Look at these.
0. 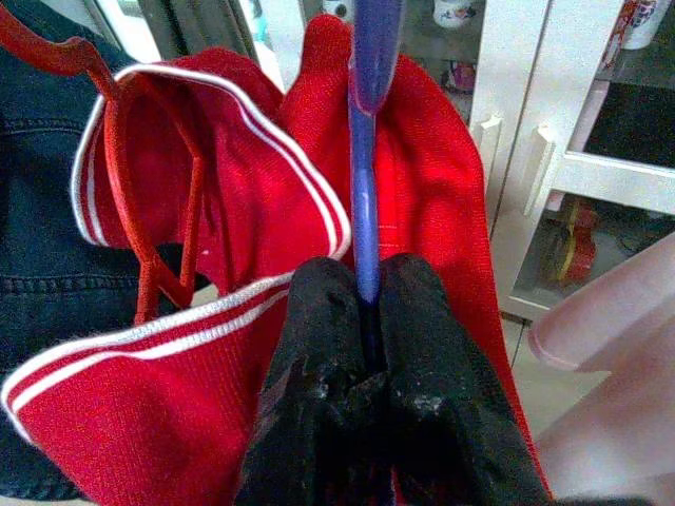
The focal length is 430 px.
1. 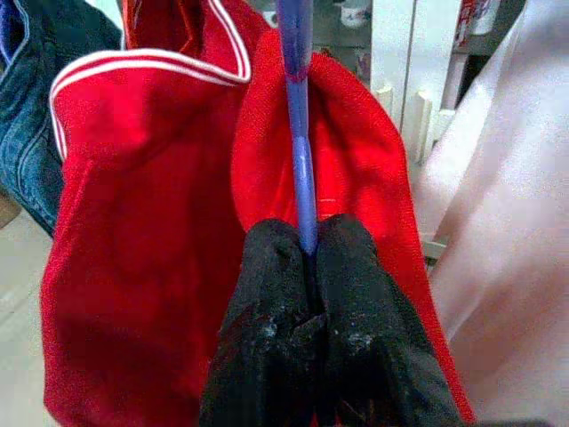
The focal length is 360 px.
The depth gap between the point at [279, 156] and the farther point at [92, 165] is 2.0 centimetres.
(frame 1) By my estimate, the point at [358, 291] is 6.5 centimetres from the camera.
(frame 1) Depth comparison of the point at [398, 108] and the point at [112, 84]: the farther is the point at [398, 108].
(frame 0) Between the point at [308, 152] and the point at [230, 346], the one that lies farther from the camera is the point at [308, 152].
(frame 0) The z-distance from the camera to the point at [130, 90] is 14.3 centimetres.
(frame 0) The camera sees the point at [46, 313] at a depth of 22.4 centimetres.
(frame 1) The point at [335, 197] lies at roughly 12.9 centimetres from the camera.
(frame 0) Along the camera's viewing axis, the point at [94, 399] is 8.4 centimetres out.
